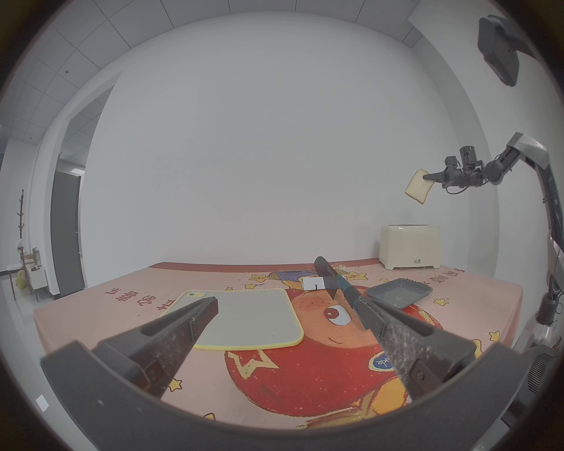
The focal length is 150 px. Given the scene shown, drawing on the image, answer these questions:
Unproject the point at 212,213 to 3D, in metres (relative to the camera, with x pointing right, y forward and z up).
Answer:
(-0.297, 0.618, 0.049)

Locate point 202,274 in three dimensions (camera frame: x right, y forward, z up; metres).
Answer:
(-0.275, 0.481, -0.174)

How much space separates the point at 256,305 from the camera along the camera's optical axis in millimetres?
295

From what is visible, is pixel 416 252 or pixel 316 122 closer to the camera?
pixel 416 252

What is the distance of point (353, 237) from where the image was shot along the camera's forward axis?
648mm

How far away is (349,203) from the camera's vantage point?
0.65 m

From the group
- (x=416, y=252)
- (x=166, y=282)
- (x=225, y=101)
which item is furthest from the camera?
(x=225, y=101)

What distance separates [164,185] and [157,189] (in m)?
0.05

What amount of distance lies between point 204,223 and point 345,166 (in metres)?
0.68

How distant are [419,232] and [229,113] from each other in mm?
960

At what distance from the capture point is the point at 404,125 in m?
0.66

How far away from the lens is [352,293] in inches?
9.22

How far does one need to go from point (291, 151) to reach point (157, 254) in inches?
31.35

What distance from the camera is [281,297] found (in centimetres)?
32.9

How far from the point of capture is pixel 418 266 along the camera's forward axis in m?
0.43

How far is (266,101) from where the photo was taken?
62.6 centimetres

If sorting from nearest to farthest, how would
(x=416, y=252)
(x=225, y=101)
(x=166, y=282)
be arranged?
(x=166, y=282)
(x=416, y=252)
(x=225, y=101)

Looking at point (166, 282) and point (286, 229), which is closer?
point (166, 282)

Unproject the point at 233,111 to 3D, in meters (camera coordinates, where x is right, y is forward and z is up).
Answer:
(-0.237, 0.619, 0.558)

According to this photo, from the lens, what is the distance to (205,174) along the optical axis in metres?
0.62

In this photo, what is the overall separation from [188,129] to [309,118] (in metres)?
0.60

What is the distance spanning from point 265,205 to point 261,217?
0.05 metres

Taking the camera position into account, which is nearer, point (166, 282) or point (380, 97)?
point (166, 282)
